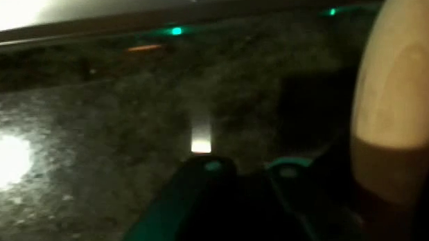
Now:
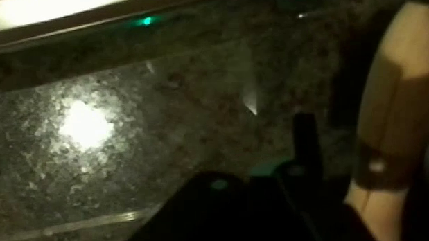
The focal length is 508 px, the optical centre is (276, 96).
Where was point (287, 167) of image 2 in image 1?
on the gripper
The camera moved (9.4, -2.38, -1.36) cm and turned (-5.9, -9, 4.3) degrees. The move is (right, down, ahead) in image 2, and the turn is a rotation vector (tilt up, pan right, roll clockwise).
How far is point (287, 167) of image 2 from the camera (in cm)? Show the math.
In image 1: it moves with the camera, so can't triangulate
Estimated depth ≈ 12.8 cm
